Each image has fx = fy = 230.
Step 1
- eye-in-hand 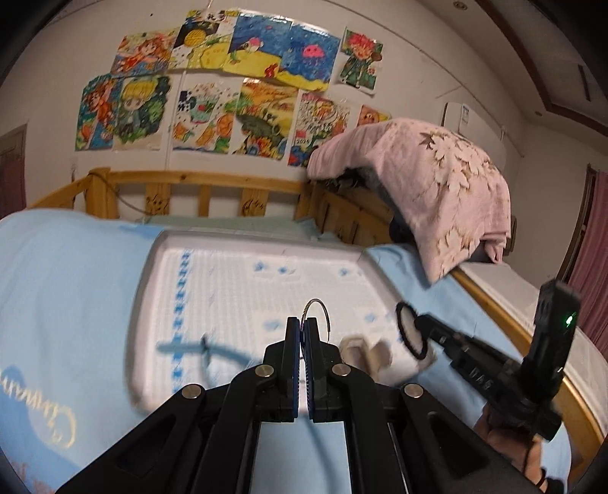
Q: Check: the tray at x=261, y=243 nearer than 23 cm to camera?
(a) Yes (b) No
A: (b)
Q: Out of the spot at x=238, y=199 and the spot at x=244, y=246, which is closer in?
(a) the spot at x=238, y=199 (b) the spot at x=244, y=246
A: (b)
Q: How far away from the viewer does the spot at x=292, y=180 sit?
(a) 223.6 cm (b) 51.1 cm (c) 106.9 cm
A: (c)
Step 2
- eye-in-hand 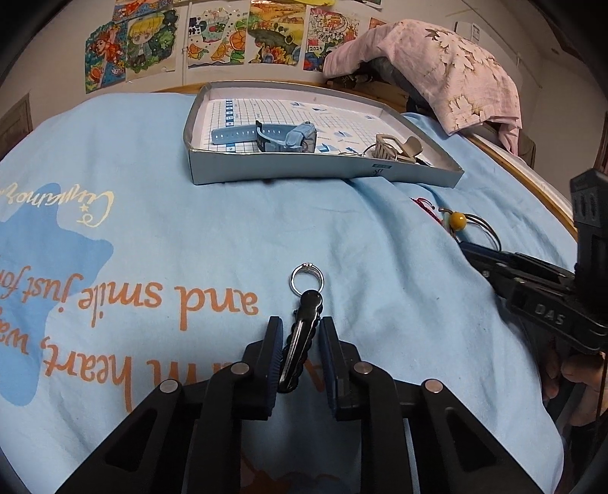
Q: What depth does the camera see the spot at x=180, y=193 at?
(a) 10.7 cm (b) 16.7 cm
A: (b)
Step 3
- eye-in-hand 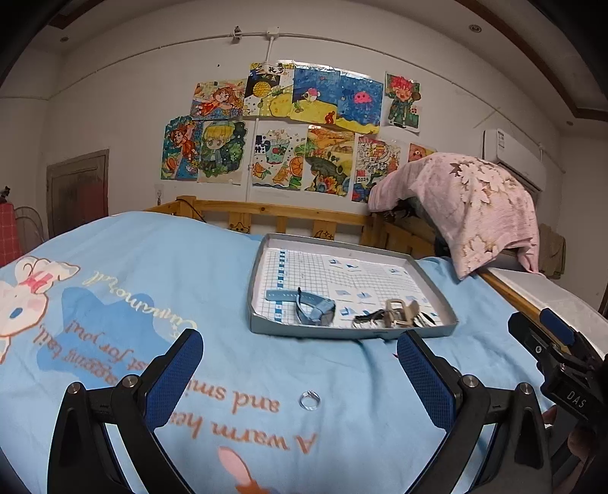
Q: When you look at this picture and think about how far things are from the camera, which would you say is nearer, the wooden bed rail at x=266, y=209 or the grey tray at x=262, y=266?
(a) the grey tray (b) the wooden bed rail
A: (a)
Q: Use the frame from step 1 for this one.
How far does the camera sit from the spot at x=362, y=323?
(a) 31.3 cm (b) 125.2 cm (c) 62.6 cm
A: (a)
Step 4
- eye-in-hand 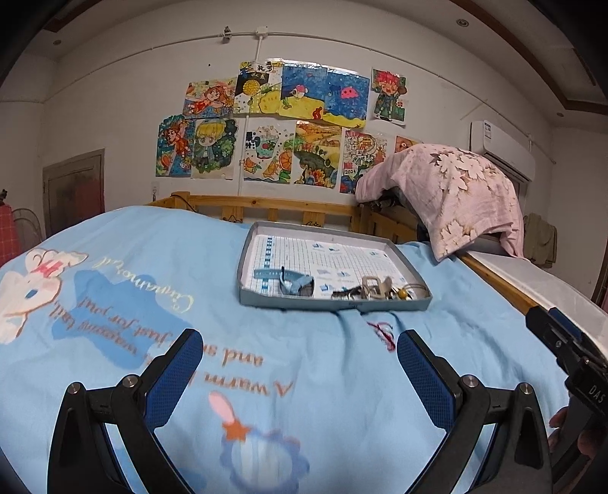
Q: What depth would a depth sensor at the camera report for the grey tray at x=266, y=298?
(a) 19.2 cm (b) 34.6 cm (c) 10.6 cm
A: (b)
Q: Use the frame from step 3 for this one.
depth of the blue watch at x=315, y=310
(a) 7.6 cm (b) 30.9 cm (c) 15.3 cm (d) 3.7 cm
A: (b)
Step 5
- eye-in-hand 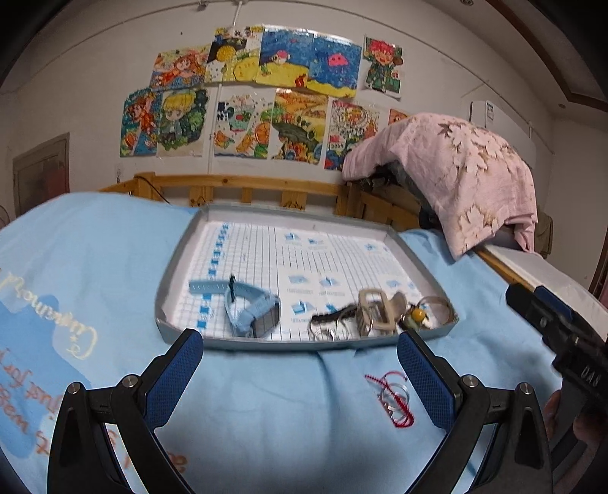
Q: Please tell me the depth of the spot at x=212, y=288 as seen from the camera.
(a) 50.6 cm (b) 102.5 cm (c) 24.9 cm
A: (c)
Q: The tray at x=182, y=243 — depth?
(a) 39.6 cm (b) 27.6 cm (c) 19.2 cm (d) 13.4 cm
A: (b)
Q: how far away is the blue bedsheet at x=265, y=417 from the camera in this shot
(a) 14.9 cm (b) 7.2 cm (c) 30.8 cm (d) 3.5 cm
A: (a)
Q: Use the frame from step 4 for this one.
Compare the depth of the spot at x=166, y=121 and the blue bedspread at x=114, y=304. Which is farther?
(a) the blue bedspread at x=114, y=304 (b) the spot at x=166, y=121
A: (b)
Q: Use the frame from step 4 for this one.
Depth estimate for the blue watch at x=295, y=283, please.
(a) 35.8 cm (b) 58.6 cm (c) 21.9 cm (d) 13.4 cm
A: (a)
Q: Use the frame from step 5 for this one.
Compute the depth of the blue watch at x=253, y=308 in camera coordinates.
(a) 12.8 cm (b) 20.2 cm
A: (b)
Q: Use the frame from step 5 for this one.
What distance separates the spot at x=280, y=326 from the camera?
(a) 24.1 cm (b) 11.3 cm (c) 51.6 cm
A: (a)
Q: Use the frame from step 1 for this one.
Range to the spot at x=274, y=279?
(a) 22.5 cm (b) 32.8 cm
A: (b)
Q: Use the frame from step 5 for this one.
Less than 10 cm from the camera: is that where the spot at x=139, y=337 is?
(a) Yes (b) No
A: (b)
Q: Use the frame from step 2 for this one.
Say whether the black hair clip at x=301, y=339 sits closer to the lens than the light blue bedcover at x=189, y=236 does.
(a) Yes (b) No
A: (a)
